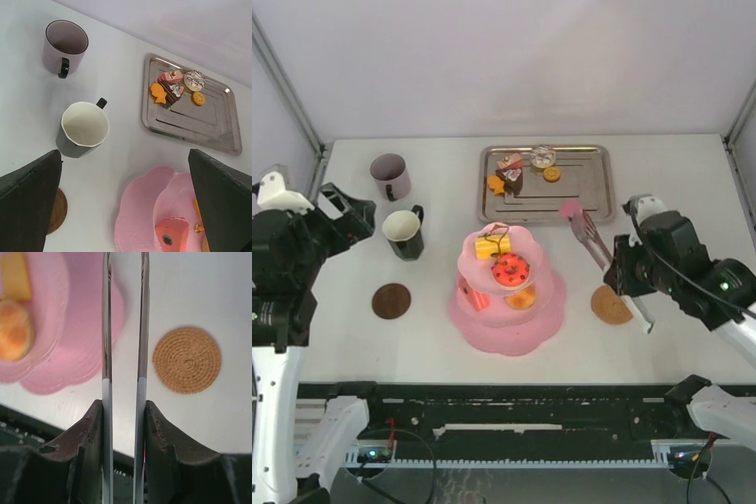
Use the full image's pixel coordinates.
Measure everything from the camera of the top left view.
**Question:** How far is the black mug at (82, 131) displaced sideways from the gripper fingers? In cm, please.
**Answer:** Left 9.1 cm

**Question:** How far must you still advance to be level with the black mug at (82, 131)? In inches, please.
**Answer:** Roughly 8.3 in

